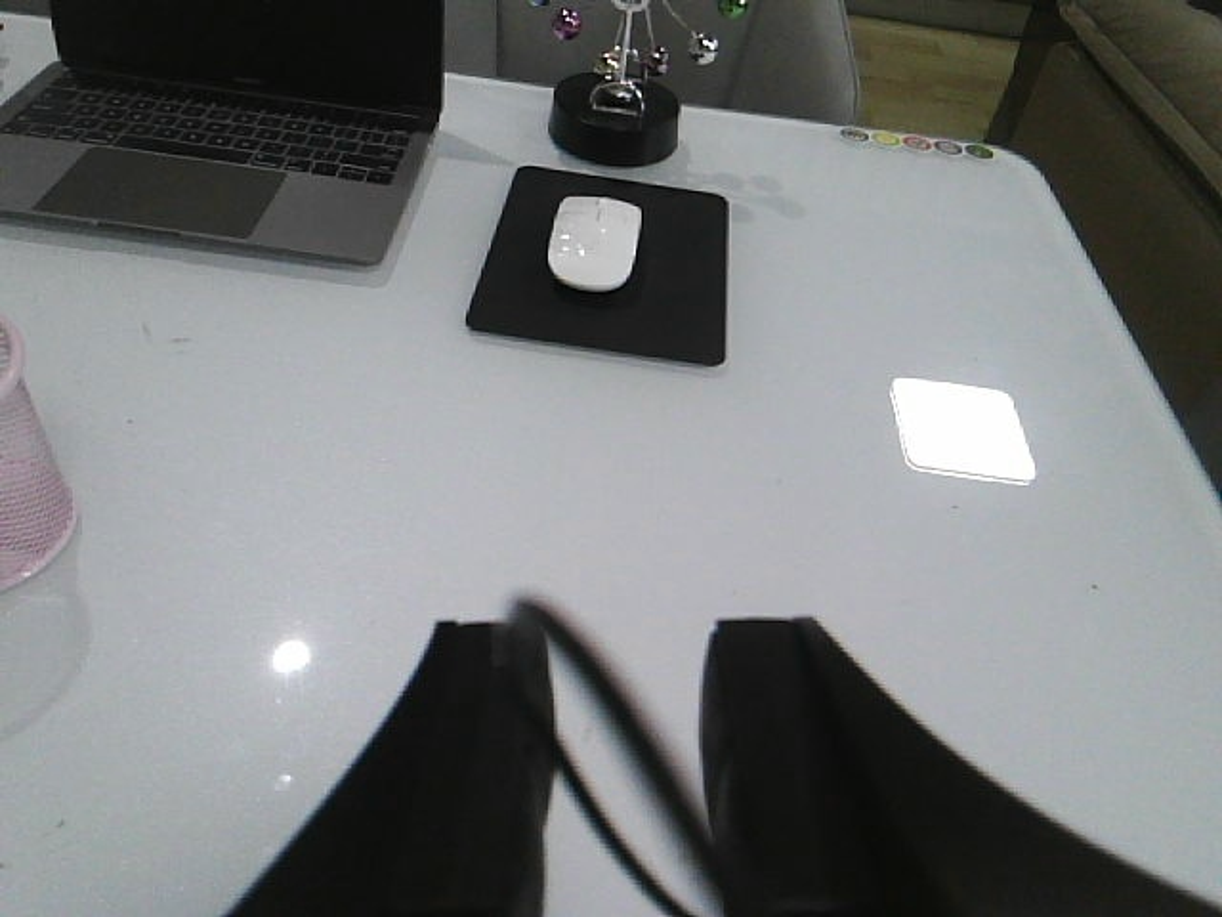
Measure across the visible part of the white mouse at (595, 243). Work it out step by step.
True span ≈ 5.7 cm
Edges: (550, 236), (634, 250)
Apparent span = √((634 - 550)² + (250 - 236)²) = 85 px
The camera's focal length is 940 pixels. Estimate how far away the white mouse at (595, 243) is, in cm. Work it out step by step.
Distance from the camera = focal length × true span / apparent span = 940 × 5.7 / 85 = 63.0 cm
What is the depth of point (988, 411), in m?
0.58
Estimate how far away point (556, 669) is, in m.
0.42
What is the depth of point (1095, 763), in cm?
41.4
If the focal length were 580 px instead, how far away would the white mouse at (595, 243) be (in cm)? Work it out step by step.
Distance from the camera = focal length × true span / apparent span = 580 × 5.7 / 85 = 38.9 cm
